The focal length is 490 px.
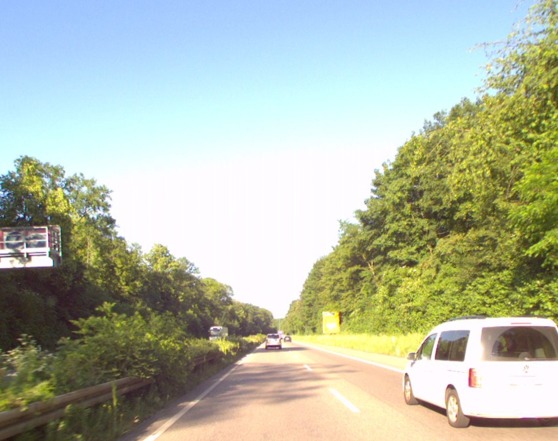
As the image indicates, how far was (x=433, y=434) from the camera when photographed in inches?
275

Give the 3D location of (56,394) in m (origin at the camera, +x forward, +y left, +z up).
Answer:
(6.20, 2.97, -2.26)

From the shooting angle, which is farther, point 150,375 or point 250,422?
point 150,375

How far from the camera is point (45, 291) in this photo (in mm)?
43452

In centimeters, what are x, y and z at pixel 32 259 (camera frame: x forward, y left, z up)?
(2332, 1168, -187)

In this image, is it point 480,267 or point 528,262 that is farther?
point 480,267

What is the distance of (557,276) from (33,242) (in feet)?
77.6

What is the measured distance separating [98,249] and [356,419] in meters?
68.2

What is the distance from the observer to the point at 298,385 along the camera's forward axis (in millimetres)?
14269

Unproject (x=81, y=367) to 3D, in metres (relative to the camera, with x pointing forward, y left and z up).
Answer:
(7.90, 3.31, -2.41)

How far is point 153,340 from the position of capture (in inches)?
450

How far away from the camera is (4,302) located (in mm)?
31602

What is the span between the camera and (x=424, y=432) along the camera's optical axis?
23.3ft

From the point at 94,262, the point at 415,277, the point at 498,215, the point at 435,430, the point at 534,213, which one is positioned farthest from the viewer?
the point at 94,262

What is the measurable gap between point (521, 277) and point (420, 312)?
17.2m

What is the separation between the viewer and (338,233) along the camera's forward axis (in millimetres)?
74203

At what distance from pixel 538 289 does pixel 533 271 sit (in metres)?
1.07

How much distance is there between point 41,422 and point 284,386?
31.9 feet

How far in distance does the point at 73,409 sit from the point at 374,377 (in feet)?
41.3

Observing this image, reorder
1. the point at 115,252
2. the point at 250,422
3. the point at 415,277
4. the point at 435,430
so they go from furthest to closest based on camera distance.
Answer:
the point at 115,252 > the point at 415,277 > the point at 250,422 > the point at 435,430

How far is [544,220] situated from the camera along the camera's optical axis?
19.8 metres

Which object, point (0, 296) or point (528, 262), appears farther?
point (0, 296)

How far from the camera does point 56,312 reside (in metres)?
41.4
